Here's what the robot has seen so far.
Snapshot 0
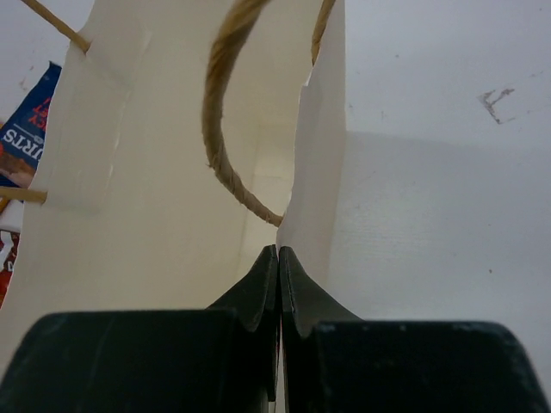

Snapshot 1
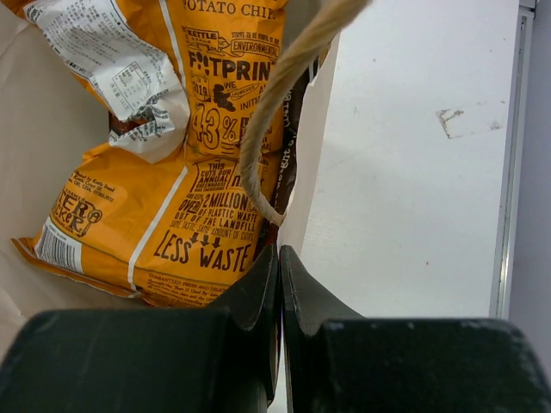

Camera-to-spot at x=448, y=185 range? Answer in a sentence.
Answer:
It's about 46.5 cm away.
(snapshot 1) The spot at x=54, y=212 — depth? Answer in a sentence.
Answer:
The depth is 21.0 cm.
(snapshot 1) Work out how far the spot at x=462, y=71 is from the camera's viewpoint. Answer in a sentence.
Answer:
I'd estimate 49.5 cm.
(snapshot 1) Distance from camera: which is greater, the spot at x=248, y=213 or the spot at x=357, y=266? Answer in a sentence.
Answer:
The spot at x=357, y=266 is further away.
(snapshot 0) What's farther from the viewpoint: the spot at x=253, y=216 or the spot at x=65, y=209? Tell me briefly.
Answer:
The spot at x=253, y=216.
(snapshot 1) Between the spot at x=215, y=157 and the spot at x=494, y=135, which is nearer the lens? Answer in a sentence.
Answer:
The spot at x=215, y=157 is closer.
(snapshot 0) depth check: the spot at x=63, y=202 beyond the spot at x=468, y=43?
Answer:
No.
